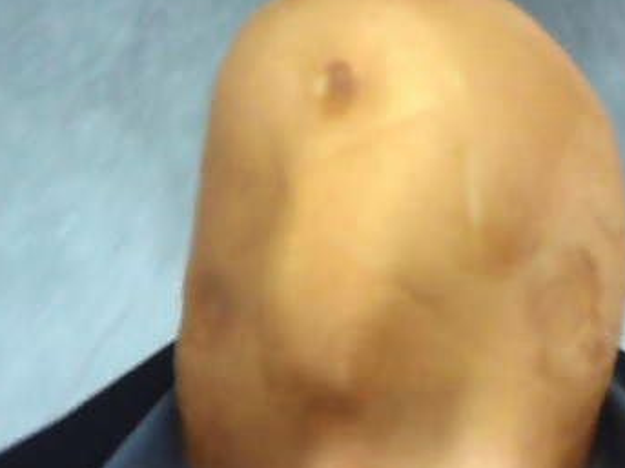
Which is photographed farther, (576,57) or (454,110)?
(576,57)

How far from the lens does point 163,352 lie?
12.0 centimetres

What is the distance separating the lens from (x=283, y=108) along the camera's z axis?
0.086m

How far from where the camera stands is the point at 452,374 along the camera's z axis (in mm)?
80

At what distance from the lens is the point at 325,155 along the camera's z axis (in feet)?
0.268

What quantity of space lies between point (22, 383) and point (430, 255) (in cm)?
13.0

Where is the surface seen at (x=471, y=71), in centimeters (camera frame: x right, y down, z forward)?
(1.6, -1.7, 8.2)

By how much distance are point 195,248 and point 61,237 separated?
0.278 feet

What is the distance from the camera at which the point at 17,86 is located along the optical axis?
166mm

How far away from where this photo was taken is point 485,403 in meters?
0.082

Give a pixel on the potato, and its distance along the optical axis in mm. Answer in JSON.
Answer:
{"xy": [405, 295], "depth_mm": 79}

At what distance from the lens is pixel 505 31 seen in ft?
0.288

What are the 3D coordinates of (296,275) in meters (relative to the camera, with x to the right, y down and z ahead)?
(-0.002, 0.004, 0.081)

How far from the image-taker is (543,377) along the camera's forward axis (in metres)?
0.085

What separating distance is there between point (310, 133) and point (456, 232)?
18mm

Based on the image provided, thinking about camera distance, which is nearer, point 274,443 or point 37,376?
point 274,443
